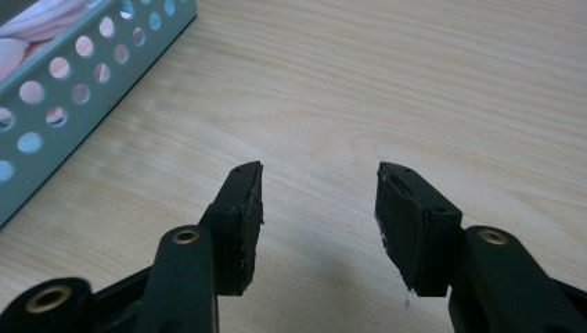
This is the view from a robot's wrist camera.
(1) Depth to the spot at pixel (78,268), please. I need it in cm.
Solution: ~12.4 cm
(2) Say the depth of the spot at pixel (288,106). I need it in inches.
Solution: ~6.8 in
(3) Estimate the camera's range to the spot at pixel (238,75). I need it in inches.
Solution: ~7.2 in
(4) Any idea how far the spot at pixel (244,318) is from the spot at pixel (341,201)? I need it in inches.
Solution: ~2.6 in
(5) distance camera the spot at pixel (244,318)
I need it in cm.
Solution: ~11.7 cm
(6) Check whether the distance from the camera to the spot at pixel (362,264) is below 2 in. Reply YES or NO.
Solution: NO
